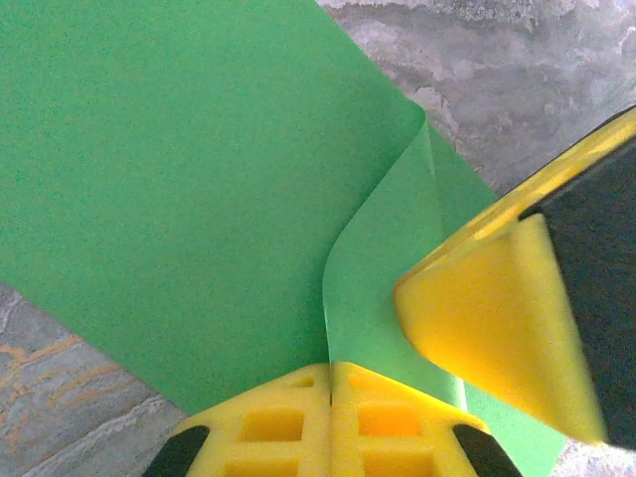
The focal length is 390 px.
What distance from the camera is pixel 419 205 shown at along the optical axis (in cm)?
10.7

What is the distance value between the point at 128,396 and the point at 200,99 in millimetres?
67

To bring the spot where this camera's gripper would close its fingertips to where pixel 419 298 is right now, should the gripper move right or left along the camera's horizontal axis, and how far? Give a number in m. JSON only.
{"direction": "right", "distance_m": 0.019}

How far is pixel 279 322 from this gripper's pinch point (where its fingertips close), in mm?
19

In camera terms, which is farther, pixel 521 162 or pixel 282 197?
pixel 521 162

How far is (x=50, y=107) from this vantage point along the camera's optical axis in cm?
8.0

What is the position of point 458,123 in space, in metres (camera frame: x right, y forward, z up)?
(0.041, 0.118, 0.035)

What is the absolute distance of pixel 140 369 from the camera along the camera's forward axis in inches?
3.21

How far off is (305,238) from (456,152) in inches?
2.16

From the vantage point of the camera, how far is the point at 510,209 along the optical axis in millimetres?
70

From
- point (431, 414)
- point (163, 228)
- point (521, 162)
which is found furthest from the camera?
point (521, 162)

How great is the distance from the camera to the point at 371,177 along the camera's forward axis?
105 millimetres

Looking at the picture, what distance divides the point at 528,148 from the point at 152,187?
0.374 feet

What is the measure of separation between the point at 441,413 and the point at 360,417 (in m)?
0.014

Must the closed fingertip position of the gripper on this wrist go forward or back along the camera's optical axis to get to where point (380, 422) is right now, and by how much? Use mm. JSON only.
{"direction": "back", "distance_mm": 21}

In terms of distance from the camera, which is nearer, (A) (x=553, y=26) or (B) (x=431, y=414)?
(B) (x=431, y=414)

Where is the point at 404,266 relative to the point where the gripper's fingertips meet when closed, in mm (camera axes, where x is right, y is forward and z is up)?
(20, 8, 28)

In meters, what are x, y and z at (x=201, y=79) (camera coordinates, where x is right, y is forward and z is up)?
(-0.029, 0.092, 0.038)

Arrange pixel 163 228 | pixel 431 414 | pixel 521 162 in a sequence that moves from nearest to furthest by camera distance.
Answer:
pixel 431 414, pixel 163 228, pixel 521 162

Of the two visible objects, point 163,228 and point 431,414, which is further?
point 163,228

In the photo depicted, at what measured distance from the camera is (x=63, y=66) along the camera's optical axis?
0.082 m

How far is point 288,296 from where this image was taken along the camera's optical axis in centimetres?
9.4

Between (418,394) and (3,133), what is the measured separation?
0.096 meters

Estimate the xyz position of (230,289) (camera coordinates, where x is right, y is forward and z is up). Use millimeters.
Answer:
(-21, 90, -12)

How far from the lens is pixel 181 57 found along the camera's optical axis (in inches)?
3.57

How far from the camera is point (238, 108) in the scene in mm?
94

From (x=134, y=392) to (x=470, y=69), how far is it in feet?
0.418
